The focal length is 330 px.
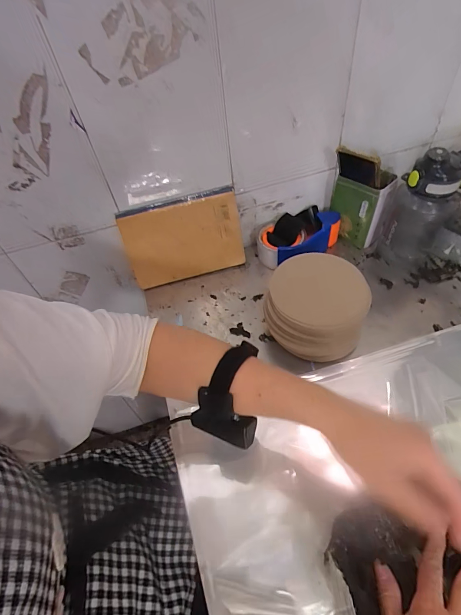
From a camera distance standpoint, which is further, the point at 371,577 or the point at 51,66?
the point at 51,66

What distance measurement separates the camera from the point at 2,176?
1.576ft

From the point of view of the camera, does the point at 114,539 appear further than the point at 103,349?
Yes

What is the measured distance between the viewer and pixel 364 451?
10.62 inches

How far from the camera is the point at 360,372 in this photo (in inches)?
19.42

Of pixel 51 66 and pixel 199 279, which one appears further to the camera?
pixel 199 279

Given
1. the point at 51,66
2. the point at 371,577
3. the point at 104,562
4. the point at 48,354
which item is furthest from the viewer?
the point at 51,66

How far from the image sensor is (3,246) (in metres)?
0.552

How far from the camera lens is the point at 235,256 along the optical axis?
0.645m

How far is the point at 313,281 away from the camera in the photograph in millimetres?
477

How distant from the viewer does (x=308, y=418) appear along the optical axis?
0.293m

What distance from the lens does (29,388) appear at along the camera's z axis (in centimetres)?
26.2

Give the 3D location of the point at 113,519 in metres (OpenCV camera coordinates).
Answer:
(-0.138, 0.250, 0.394)

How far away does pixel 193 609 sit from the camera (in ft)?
1.313

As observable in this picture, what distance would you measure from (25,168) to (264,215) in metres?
0.403

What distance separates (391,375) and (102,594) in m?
0.435

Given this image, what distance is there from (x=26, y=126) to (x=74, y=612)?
1.821ft

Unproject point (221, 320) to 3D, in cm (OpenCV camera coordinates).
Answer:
(-1.6, 2.3, 58.2)

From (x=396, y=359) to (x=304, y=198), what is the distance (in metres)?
0.344

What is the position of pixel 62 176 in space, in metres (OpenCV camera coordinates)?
(-0.252, -0.197, 0.501)

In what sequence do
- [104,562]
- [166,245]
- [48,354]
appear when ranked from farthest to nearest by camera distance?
[166,245], [104,562], [48,354]

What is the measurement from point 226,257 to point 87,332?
392 mm

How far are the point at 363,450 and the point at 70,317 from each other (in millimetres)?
268
